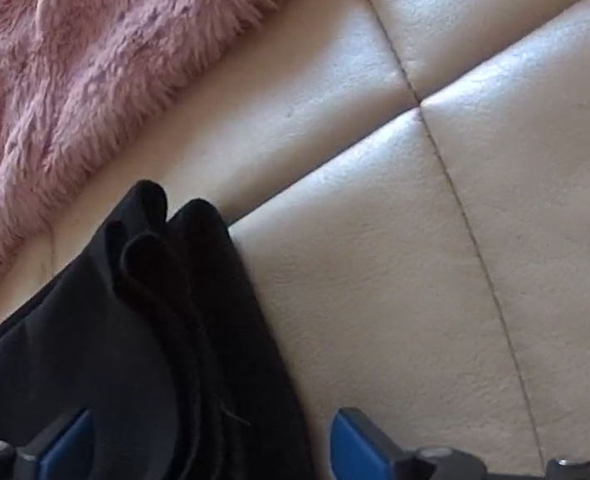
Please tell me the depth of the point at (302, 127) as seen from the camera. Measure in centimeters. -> 19.7cm
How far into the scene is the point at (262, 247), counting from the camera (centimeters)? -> 19.5cm
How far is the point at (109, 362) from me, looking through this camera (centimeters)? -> 18.0cm
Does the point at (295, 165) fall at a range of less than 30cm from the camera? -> Yes
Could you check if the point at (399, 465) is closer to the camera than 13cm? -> Yes
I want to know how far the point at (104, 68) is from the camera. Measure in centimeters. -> 25.0cm
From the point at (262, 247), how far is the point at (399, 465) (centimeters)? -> 10.7cm
